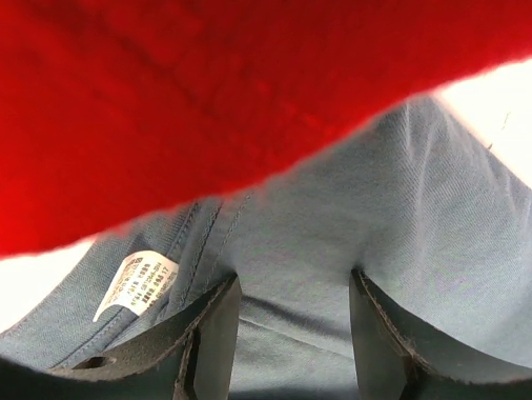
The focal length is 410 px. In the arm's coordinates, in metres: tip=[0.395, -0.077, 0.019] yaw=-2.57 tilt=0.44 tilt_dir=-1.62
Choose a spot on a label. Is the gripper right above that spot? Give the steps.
Label: at (146, 274)
Going straight down, the gripper lands at: (289, 280)
Offset right in the image ≈ -0.049 m
Offset up in the image ≈ 0.010 m
Image right, in the arm's axes = (cos(yaw), sin(yaw)) = (cos(-2.57), sin(-2.57)) = (-0.841, -0.541)
Image up, in the arm's axes = (-sin(yaw), cos(yaw)) = (0.541, -0.841)
Move = offset right × image right + offset up × image up = -0.049 × (-0.841, -0.541) + 0.010 × (0.541, -0.841) = (0.047, 0.018) m
New position = tip + move = (0.395, -0.077) + (0.047, 0.018) = (0.442, -0.059) m
Distance to move = √(0.047² + 0.018²) = 0.050 m
Lined up (within 0.02 m)? 0.050 ≥ 0.02, so no
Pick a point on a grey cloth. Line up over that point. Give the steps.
Grey cloth: at (408, 202)
Going straight down, the gripper lands at: (289, 280)
Offset right in the image ≈ 0.040 m
Offset up in the image ≈ 0.029 m
Image right, in the arm's axes = (cos(yaw), sin(yaw)) = (cos(-2.57), sin(-2.57)) = (-0.841, -0.541)
Image up, in the arm's axes = (-sin(yaw), cos(yaw)) = (0.541, -0.841)
Move = offset right × image right + offset up × image up = 0.040 × (-0.841, -0.541) + 0.029 × (0.541, -0.841) = (-0.018, -0.046) m
New position = tip + move = (0.395, -0.077) + (-0.018, -0.046) = (0.377, -0.123) m
Distance to move = √((-0.018)² + (-0.046)²) = 0.049 m
Lined up already (within 0.02 m)? 0.049 ≥ 0.02, so no
